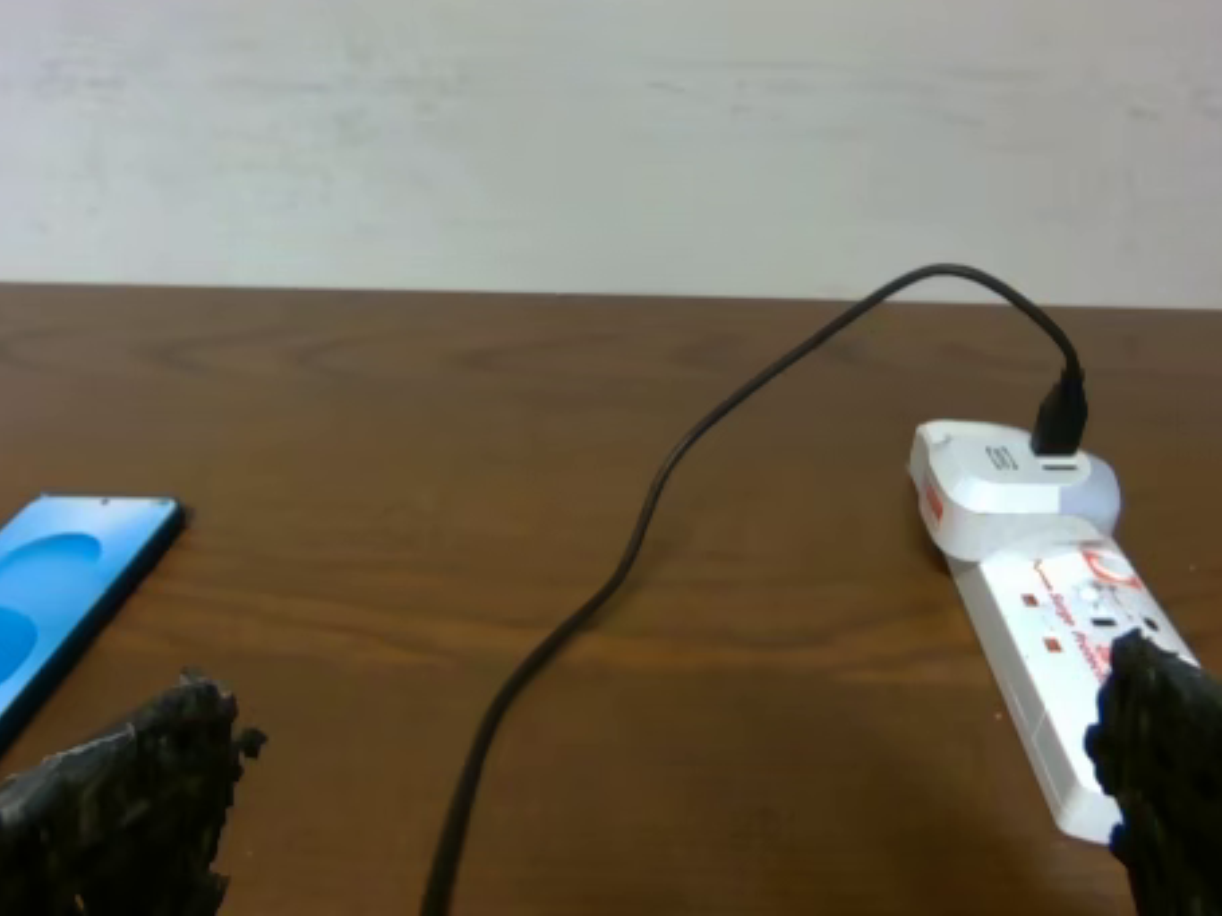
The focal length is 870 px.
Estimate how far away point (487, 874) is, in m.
0.25
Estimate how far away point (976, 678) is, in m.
0.32
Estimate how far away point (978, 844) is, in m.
0.26
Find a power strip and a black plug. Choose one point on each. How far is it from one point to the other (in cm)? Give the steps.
Power strip: pixel (1021, 509), depth ≈ 32.3 cm
Black plug: pixel (1062, 415), depth ≈ 32.8 cm
Gap in the image plane ≈ 3.9 cm
Depth gap = 32.8 - 32.3 = 0.5 cm
Straight-line distance = √(gap in the image plane² + depth gap²) = √(3.9² + 0.5²) = 3.9 cm
